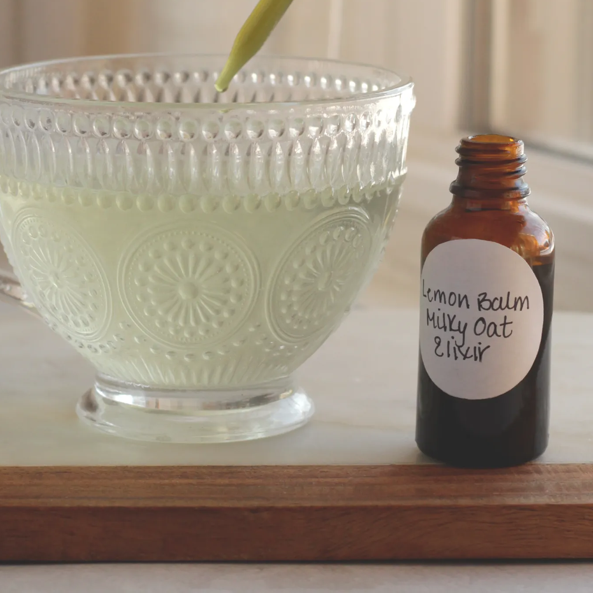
Prompt: Now determine: the beaded glass rim or the amber glass bottle, which is farther from the camera? Use a full sentence.
Response: Seen from the camera, of the beaded glass rim and the amber glass bottle the further one is the beaded glass rim.

Prompt: Straight-line distance, the beaded glass rim at pixel (221, 102) to the pale yellow liquid at pixel (192, 276)? Use a full sentence.
Response: The real-world distance between the beaded glass rim at pixel (221, 102) and the pale yellow liquid at pixel (192, 276) is approximately 69mm.

Prompt: I need to know: is the pale yellow liquid at pixel (192, 276) over 930mm from the camera? (yes/no)
Response: no

Prompt: How much distance separates the camera from pixel (193, 194)? Use a full sentence.
Response: From the look of it, pixel (193, 194) is 389mm from the camera.

Prompt: What's the z-distance of pixel (27, 452) from the camera? Use a full sentence.
Response: The camera is separated from pixel (27, 452) by 407mm.

Prompt: Calculate the distance from the amber glass bottle at pixel (486, 315) to pixel (193, 194). Use a full sentence.
Response: The vector from the amber glass bottle at pixel (486, 315) to pixel (193, 194) has a length of 71mm.

Prompt: What's the distance from my viewpoint to pixel (446, 333)? Use a full sentence.
Response: The depth of pixel (446, 333) is 393mm.

Prompt: the depth at pixel (155, 465)? Use a full sentence.
Response: In camera coordinates, pixel (155, 465) has a depth of 398mm.

